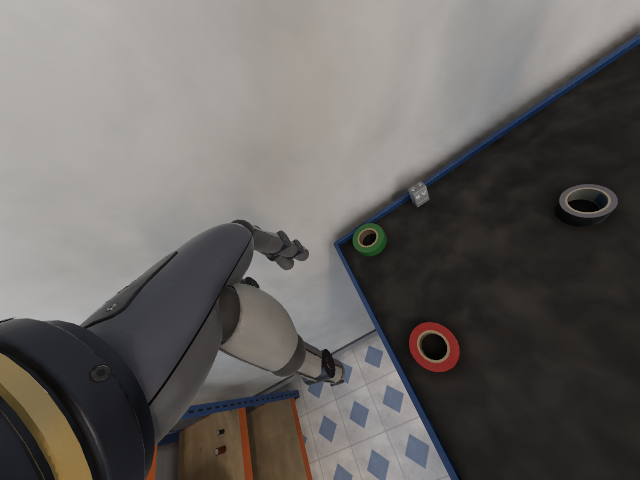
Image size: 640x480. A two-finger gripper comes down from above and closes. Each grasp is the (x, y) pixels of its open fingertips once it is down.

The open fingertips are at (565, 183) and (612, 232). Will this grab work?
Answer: Yes

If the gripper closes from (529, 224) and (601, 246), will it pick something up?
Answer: No

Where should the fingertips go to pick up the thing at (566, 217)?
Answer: [[547, 199], [621, 218]]

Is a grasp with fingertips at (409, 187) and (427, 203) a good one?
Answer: No

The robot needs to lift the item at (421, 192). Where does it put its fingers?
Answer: [[408, 203], [431, 190]]

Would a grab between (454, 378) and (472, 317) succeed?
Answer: No

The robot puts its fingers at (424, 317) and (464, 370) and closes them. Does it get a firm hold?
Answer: Yes

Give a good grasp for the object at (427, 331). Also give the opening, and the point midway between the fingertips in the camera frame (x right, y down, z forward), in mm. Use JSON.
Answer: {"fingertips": [[425, 376], [443, 318]], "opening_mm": 84, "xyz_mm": [163, 152, 323]}

